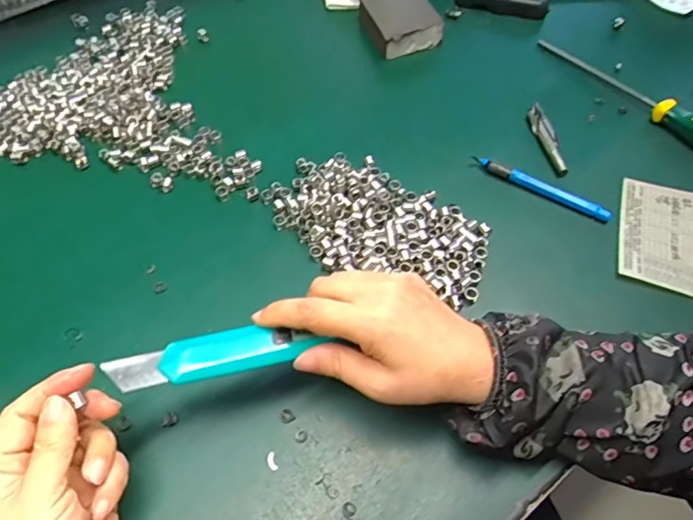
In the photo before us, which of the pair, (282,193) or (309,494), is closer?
(309,494)

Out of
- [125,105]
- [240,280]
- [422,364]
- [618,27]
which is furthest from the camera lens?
[618,27]

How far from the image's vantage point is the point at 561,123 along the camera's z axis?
53.9 centimetres

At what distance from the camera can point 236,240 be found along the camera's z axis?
1.366 ft

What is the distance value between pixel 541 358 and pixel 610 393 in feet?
0.154

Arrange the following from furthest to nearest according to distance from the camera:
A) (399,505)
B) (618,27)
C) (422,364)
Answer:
(618,27) → (399,505) → (422,364)

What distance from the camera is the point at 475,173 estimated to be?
0.462 meters

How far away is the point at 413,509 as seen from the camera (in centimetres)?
30.8

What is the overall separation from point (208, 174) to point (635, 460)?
383 millimetres

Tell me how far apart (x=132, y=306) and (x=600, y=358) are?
12.71 inches

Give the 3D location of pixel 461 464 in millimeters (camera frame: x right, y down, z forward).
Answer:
(74, 132, 323)

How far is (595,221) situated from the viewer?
0.424 m

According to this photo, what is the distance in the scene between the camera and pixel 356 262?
397 millimetres

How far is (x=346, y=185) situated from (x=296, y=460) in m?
0.219

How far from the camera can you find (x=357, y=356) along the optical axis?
0.288 m

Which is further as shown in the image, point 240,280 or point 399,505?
point 240,280

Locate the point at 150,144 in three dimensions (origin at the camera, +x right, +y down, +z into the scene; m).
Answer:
(-0.175, -0.104, 0.464)

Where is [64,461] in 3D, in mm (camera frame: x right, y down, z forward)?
(-140, 100, 259)

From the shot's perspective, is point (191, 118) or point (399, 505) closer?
point (399, 505)

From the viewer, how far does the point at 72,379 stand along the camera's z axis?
0.280 meters

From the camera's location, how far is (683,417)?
283 millimetres

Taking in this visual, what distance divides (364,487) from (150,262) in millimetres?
233

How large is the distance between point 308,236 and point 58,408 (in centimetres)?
20.6
